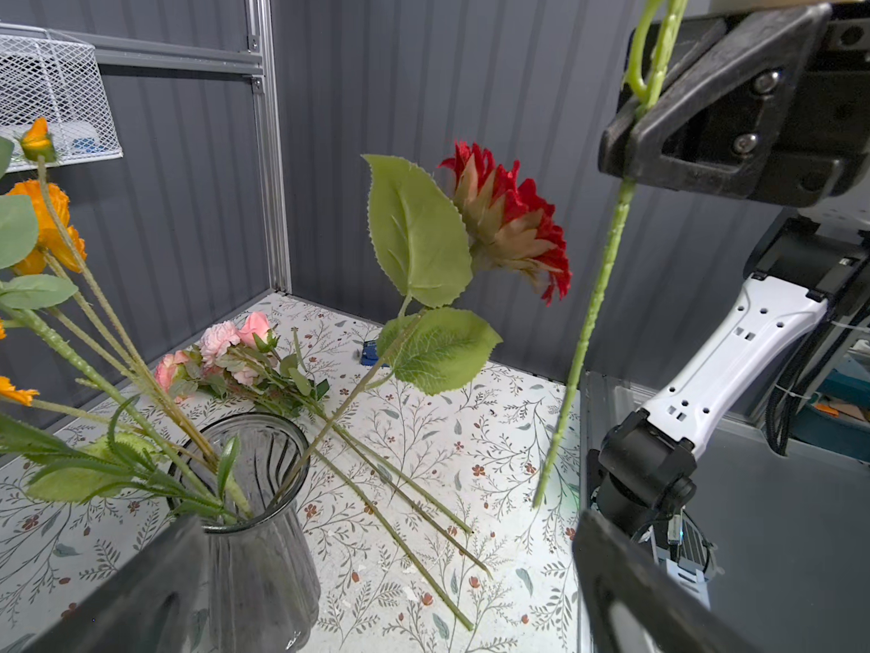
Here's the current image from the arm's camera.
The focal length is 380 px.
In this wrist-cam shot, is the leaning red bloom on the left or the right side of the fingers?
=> right
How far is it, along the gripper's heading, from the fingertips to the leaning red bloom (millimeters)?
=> 133 millimeters
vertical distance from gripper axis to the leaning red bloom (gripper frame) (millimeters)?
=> up 38 millimeters
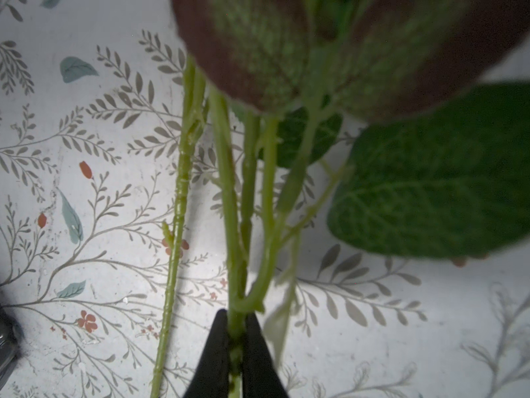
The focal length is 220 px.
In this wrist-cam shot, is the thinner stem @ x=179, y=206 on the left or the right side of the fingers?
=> left
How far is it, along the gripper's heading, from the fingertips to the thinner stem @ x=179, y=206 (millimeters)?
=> 37 millimeters
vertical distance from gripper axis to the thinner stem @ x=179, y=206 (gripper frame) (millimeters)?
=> up 32 millimeters
